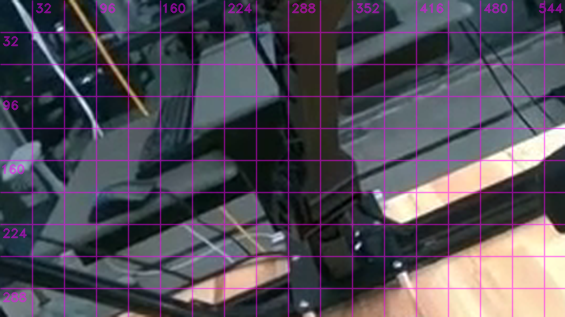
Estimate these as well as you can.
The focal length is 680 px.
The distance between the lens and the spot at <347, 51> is 42.5 in.
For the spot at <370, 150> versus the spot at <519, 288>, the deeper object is the spot at <370, 150>.
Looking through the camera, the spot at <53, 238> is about 43.5 in away.
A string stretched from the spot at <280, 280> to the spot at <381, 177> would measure 89.4 in.
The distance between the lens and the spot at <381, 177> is 118.2 in.
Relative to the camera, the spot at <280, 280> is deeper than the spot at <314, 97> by 7.8 in.
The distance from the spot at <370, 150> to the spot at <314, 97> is 110.0 in.
